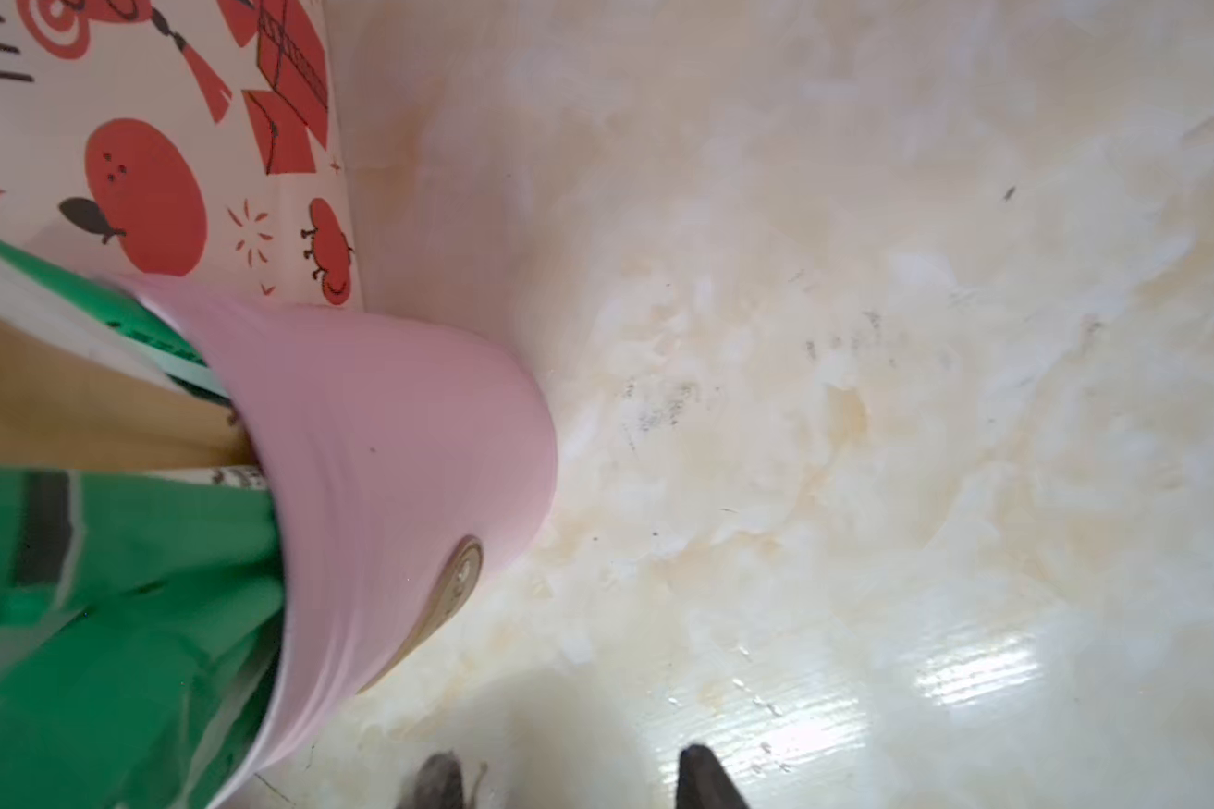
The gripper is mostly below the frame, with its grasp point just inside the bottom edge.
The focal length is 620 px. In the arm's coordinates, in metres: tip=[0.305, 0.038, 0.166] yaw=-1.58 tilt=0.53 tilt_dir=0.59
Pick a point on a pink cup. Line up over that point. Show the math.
Pink cup: at (396, 436)
Going straight down, the gripper lands at: (686, 549)
Gap right in the picture ≈ -0.052 m
Gap up in the picture ≈ 0.046 m
Picture right, in the arm's axes = (cos(yaw), sin(yaw)) = (cos(-1.58), sin(-1.58)) = (-0.009, -1.000)
Picture up, in the arm's axes = (-sin(yaw), cos(yaw)) = (1.000, -0.009)
Move = gap right × picture right + gap up × picture up = -0.052 × (-0.009, -1.000) + 0.046 × (1.000, -0.009) = (0.046, 0.052) m
Target = tip + move = (0.305, 0.038) + (0.046, 0.052) = (0.351, 0.090) m
Length of the move = √(0.046² + 0.052²) = 0.069 m
Lined up before moving (within 0.02 m)? 0.069 ≥ 0.02, so no
